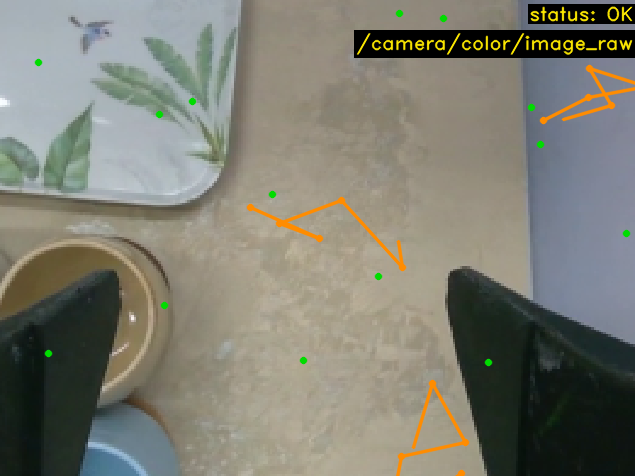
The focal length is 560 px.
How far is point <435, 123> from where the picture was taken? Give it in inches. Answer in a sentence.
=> Point <435, 123> appears at a camera distance of 18.5 in.
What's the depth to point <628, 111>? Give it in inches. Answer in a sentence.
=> The camera depth at point <628, 111> is 16.3 in.
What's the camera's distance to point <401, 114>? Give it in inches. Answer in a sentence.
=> Along the camera's viewing axis, point <401, 114> is 18.3 in out.
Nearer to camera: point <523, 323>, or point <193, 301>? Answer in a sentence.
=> Of the two, point <523, 323> and point <193, 301>, the one nearest the camera is point <523, 323>.
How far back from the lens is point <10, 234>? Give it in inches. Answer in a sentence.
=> Seen from the camera, point <10, 234> lies at a depth of 14.8 in.
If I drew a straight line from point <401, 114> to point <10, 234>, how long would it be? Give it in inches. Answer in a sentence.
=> The real-world distance between point <401, 114> and point <10, 234> is approximately 12.4 in.
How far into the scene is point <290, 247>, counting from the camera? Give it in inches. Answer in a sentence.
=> Along the camera's viewing axis, point <290, 247> is 16.6 in out.
